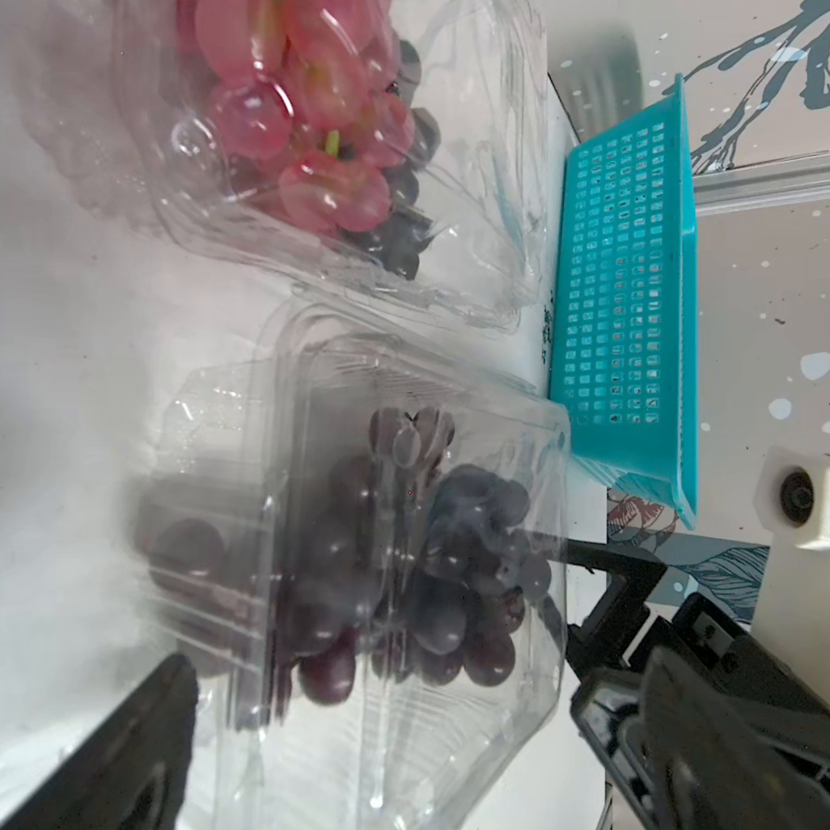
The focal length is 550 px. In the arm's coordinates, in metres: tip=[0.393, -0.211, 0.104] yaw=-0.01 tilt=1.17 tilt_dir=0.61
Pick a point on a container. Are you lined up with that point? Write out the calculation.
Container: pixel (330, 78)
Where the gripper would land, going straight down: (108, 601)
Gap right in the picture ≈ 0.000 m
Gap up in the picture ≈ 0.109 m
Picture right, in the arm's axes = (cos(yaw), sin(yaw)) = (cos(-0.01), sin(-0.01)) = (1.000, -0.010)
Picture up, in the arm's axes = (-sin(yaw), cos(yaw)) = (0.010, 1.000)
Move = gap right × picture right + gap up × picture up = 0.000 × (1.000, -0.010) + 0.109 × (0.010, 1.000) = (0.001, 0.109) m
New position = tip + move = (0.393, -0.211) + (0.001, 0.109) = (0.394, -0.102) m
Distance to move = √(0.001² + 0.109²) = 0.109 m
Lined up (within 0.02 m)? 0.109 ≥ 0.02, so no
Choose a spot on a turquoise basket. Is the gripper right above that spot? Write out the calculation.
Turquoise basket: pixel (621, 378)
Where the gripper would land, going straight down: (108, 601)
Gap right in the picture ≈ 0.364 m
Gap up in the picture ≈ 0.073 m
Picture right, in the arm's axes = (cos(yaw), sin(yaw)) = (cos(-0.01), sin(-0.01)) = (1.000, -0.010)
Picture up, in the arm's axes = (-sin(yaw), cos(yaw)) = (0.010, 1.000)
Move = gap right × picture right + gap up × picture up = 0.364 × (1.000, -0.010) + 0.073 × (0.010, 1.000) = (0.365, 0.069) m
New position = tip + move = (0.393, -0.211) + (0.365, 0.069) = (0.758, -0.142) m
Distance to move = √(0.365² + 0.069²) = 0.371 m
Lined up (within 0.02 m)? 0.371 ≥ 0.02, so no
